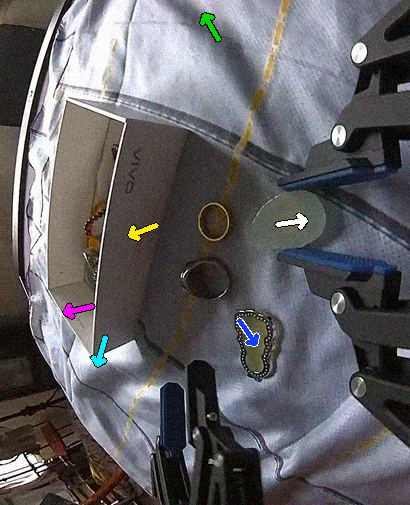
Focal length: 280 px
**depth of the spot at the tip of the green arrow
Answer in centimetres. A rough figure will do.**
The spot at the tip of the green arrow sits 13cm from the camera.

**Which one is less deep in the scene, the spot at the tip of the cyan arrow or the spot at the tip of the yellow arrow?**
Of the spot at the tip of the cyan arrow and the spot at the tip of the yellow arrow, the camera is closer to the spot at the tip of the yellow arrow.

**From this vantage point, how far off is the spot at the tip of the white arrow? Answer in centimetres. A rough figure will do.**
Along the camera's viewing axis, the spot at the tip of the white arrow is 12cm out.

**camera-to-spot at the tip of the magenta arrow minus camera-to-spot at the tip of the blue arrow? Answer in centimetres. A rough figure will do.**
In this image, the spot at the tip of the magenta arrow is behind the spot at the tip of the blue arrow by roughly 9cm.

